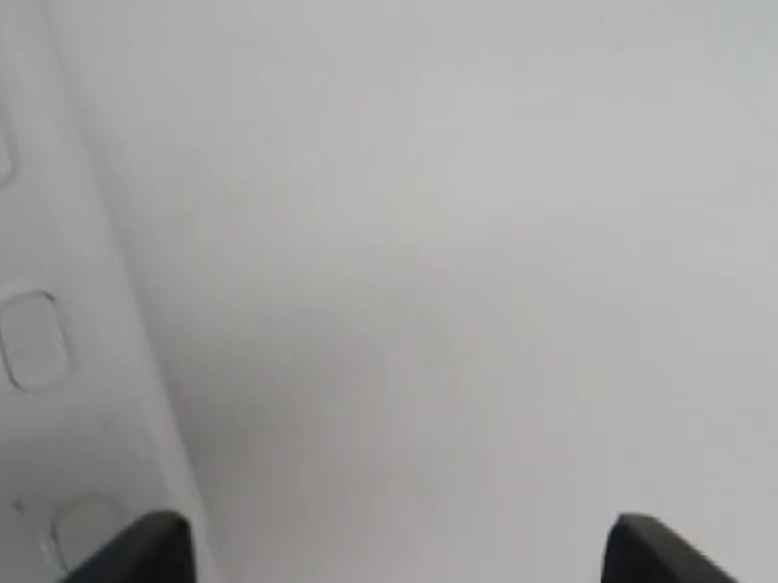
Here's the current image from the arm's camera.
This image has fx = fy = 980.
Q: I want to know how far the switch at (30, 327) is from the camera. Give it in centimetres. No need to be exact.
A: 18
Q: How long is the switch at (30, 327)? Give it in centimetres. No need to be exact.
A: 2
